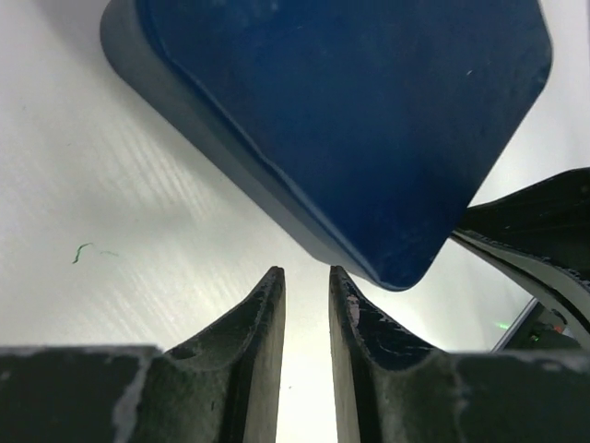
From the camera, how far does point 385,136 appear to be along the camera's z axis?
178mm

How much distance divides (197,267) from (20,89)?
0.347 feet

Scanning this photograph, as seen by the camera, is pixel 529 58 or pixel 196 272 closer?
pixel 196 272

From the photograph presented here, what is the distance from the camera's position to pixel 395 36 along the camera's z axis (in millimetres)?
173

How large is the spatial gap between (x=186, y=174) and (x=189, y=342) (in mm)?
128

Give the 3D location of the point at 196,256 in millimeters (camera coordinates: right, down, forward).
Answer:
(-50, 18, 206)

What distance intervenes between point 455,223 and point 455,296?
0.152 metres

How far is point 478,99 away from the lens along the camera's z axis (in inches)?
8.23

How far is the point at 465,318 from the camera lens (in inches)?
14.10

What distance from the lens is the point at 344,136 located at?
16.6 cm

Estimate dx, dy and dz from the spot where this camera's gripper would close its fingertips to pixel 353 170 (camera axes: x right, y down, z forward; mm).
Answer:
(21, -41, 22)

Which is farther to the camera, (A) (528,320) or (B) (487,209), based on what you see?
(A) (528,320)

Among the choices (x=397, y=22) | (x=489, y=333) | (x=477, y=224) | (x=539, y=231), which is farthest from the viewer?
(x=489, y=333)

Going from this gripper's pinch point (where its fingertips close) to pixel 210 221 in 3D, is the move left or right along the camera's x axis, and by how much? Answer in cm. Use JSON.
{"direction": "left", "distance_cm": 4.7}

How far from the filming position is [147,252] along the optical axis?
0.629ft

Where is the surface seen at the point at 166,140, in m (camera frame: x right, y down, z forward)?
(-0.060, -0.038, 0.188)

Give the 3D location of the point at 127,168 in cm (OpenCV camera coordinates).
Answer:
(-7.4, -2.4, 18.0)

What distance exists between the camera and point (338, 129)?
0.537 feet

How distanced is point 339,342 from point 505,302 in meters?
0.361

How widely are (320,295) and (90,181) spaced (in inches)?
5.82

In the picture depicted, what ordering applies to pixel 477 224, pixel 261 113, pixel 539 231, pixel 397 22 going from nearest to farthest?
pixel 261 113, pixel 397 22, pixel 539 231, pixel 477 224

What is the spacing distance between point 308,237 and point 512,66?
152 millimetres

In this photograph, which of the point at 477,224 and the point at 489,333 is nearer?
the point at 477,224

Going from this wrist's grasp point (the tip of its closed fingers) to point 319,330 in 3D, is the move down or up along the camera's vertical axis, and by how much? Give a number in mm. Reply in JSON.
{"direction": "down", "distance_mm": 53}

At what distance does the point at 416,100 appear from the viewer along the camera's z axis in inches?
7.28

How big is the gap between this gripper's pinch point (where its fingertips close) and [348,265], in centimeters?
5.4

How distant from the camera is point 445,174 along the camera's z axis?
205 millimetres
